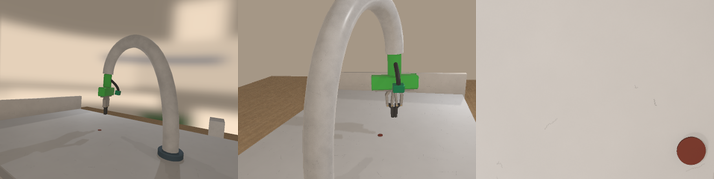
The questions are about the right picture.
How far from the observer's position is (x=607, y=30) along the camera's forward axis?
18.2 cm

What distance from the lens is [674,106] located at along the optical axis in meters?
0.187

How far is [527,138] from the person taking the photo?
195 millimetres

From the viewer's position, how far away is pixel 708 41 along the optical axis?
18.0 centimetres

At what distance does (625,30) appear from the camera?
7.14 inches

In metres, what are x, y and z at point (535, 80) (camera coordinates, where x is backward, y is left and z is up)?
(-0.188, 0.037, 0.006)

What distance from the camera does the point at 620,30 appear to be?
0.182m

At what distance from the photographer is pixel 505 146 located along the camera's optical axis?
196 millimetres

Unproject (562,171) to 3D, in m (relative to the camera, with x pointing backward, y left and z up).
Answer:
(-0.197, 0.021, -0.054)

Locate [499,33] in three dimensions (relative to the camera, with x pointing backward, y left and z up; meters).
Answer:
(-0.185, 0.058, 0.034)

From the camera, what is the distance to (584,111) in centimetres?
19.0

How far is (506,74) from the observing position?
18.9 centimetres

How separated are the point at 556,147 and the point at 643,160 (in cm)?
5.8
